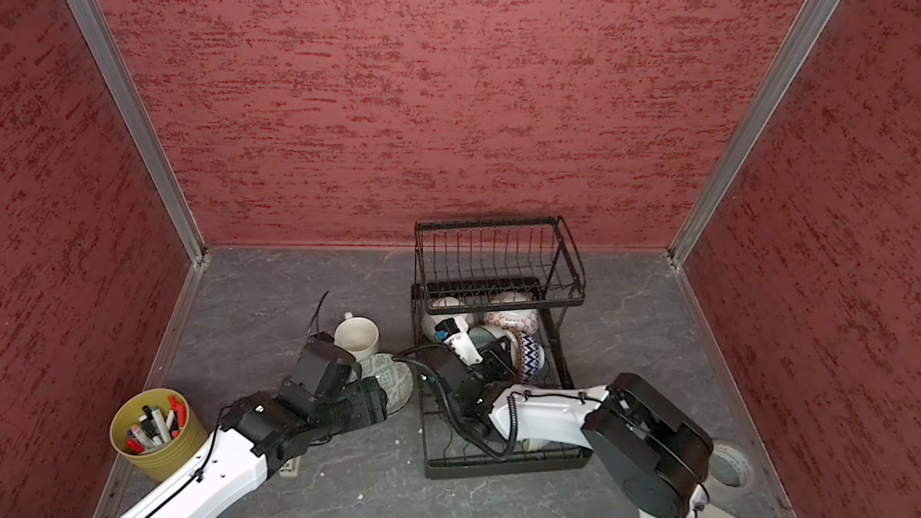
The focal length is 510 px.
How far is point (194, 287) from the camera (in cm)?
119.3
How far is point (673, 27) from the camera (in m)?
0.87
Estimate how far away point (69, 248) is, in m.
0.82
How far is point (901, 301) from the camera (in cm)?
70.1
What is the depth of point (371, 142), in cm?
104.4
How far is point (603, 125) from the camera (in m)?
1.01
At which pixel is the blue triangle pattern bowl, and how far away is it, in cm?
(520, 321), 102.6 cm
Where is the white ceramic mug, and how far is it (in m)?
(358, 334), 0.999 m
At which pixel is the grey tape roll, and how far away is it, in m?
(724, 463), 0.903 m
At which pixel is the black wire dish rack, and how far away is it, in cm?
(486, 264), 94.0 cm
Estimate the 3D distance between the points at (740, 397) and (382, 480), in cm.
75.8
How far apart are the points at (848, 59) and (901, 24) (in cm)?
8.9
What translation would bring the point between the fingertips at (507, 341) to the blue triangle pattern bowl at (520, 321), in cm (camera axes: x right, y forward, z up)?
4.5, 10.0, 3.1
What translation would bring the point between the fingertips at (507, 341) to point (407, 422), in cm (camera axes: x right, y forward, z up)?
-18.3, 2.8, -15.5
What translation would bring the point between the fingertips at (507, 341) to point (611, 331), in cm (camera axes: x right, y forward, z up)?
25.7, 16.8, 0.7
